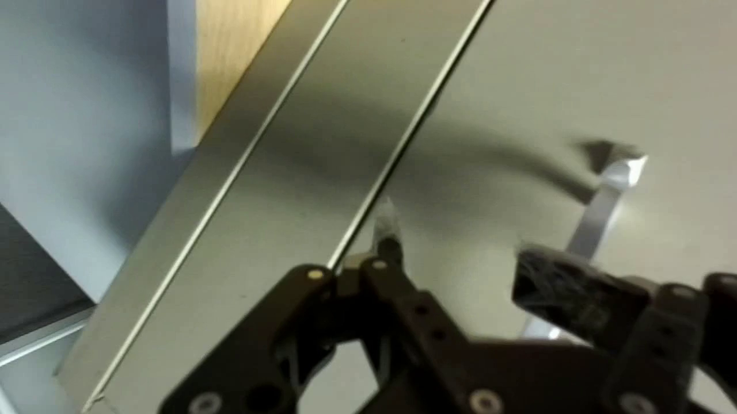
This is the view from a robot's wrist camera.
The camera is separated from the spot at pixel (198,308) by 0.226 meters.
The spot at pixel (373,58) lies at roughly 0.235 meters from the camera.
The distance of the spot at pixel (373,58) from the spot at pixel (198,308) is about 0.166 meters.
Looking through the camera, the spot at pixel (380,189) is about 0.213 meters away.
